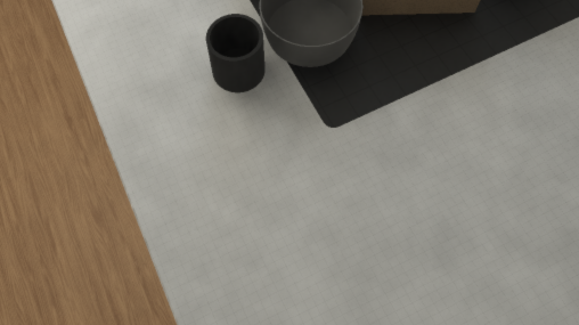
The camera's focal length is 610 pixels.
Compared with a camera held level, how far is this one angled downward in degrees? 66
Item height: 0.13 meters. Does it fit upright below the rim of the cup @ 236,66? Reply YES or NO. NO
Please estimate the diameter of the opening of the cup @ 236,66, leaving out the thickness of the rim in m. 0.05
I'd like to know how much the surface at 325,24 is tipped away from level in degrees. 0
